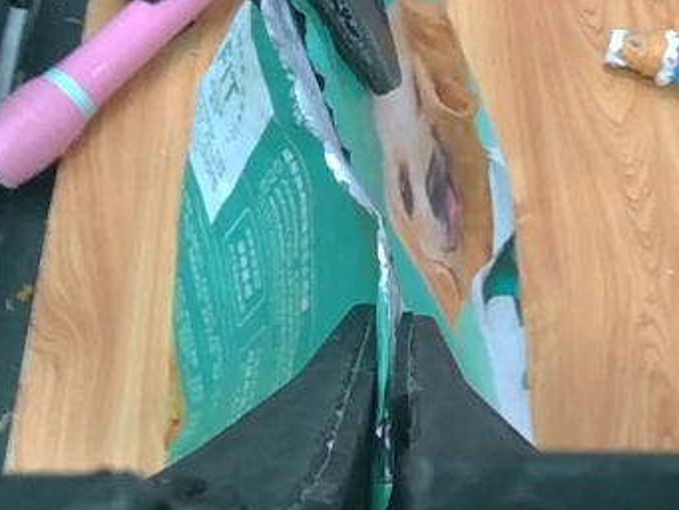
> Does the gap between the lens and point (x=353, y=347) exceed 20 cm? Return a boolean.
False
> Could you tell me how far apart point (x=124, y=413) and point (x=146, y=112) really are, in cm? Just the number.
19.7
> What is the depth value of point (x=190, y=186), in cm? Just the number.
30.3
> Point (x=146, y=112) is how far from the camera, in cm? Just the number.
56.5
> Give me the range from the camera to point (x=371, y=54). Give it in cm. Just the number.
17.5
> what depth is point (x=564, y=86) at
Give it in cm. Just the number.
61.1
